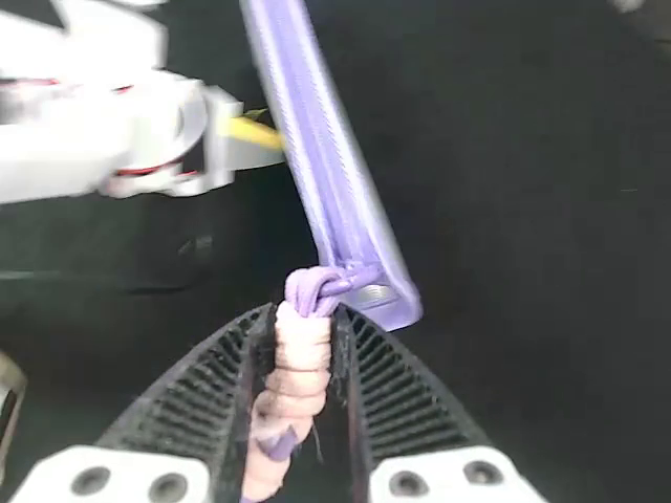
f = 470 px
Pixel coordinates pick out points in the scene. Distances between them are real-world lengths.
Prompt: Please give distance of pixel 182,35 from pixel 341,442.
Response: 11.4 in

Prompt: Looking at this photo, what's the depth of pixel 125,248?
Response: 12.0 in

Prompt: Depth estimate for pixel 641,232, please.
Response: 13.4 in

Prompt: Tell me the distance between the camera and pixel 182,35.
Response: 12.6 in

